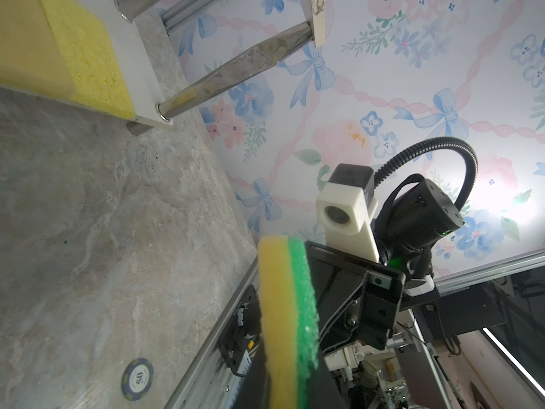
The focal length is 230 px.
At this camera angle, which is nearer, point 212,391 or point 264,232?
point 212,391

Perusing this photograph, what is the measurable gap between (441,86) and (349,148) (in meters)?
0.282

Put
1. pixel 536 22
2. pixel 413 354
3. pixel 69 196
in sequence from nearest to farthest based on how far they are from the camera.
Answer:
1. pixel 69 196
2. pixel 536 22
3. pixel 413 354

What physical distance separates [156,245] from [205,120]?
51.5 centimetres

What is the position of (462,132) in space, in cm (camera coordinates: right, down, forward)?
(53.3, -18.9, 60.9)

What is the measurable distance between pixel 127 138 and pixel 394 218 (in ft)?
1.399

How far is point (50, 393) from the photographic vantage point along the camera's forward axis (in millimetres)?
215

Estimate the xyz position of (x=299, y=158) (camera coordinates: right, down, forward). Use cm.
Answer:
(8.8, -13.7, 73.3)

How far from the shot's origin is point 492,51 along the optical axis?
56.2cm

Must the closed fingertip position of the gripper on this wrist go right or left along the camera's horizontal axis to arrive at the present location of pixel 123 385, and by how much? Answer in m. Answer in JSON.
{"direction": "left", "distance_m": 0.173}

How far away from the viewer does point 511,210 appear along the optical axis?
621 mm

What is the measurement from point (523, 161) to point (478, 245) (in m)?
0.250

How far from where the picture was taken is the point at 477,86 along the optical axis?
58.2cm

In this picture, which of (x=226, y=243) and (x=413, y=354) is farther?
(x=413, y=354)

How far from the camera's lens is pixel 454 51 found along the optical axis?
58.4 cm

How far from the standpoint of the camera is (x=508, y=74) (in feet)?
1.836

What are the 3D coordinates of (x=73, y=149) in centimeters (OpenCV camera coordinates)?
(-25.5, -6.6, 31.5)

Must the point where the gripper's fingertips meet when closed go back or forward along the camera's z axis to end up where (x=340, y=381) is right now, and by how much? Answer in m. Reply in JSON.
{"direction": "back", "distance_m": 0.026}

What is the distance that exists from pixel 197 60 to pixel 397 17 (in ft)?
1.950

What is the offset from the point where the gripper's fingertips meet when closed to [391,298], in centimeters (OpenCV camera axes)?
(10.0, 2.4, 10.1)

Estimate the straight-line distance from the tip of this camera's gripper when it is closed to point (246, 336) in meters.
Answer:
0.457

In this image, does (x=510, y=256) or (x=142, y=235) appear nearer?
(x=142, y=235)

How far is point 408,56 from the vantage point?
61.3 centimetres

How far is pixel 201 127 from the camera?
0.673 metres

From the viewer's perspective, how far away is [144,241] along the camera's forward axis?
364 millimetres

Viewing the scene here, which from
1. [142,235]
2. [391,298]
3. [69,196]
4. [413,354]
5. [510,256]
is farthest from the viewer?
[413,354]

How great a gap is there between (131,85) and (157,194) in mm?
162
